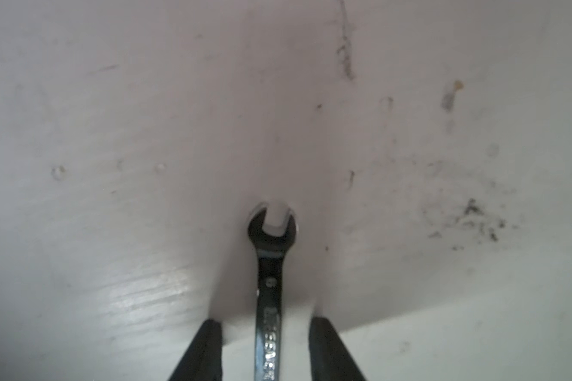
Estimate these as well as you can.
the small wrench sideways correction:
right 0.2 cm
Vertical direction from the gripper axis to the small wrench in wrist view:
up
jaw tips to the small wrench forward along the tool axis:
0.5 cm
